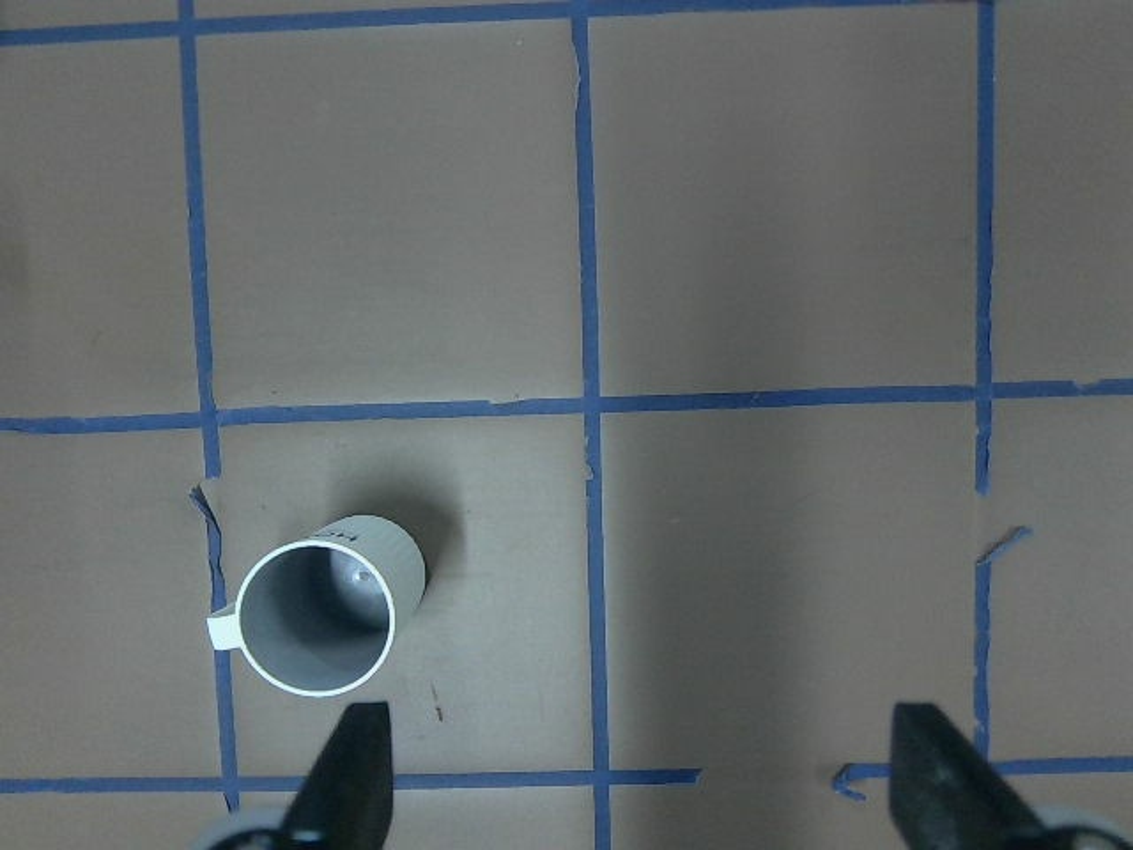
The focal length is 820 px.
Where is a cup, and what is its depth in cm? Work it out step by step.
Location: (316, 615)
Opposite edges: (264, 676), (396, 526)
Apparent span = √((396 − 264)² + (676 − 526)²) = 200 px
Actual span ≈ 11.3 cm
Depth = focal length × actual span ÷ apparent span = 820 × 11.3 ÷ 200 = 46.3 cm
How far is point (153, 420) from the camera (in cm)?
51.5
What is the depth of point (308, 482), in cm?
51.7
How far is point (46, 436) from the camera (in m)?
0.517
